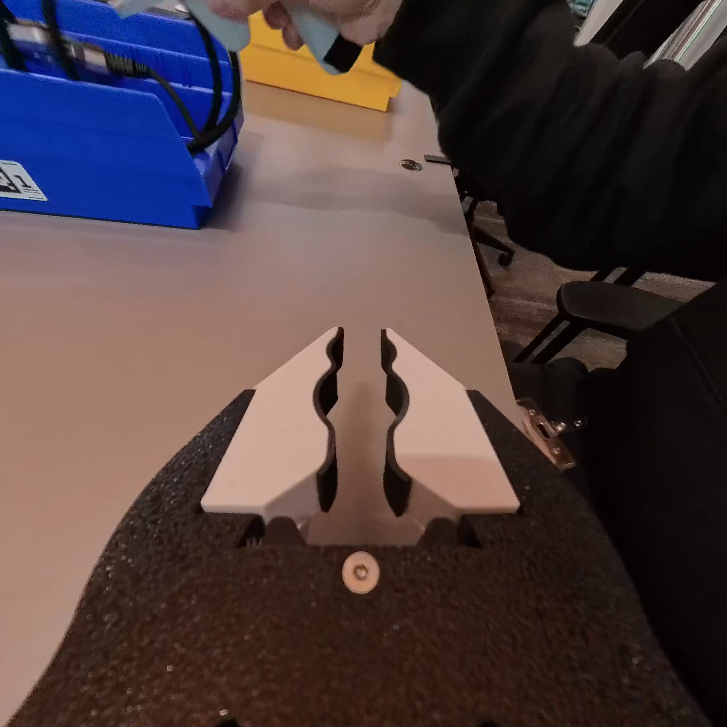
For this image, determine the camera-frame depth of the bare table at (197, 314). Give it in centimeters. 23.0 cm or so.
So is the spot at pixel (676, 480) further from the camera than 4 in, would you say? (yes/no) yes
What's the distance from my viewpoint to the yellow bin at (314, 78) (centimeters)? It's roughly 54.4 cm from the lens.
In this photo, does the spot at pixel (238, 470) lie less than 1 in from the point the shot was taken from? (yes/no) no
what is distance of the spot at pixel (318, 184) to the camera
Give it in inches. It's 14.5 in away.
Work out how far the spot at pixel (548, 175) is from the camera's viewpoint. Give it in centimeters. About 25.5 cm.
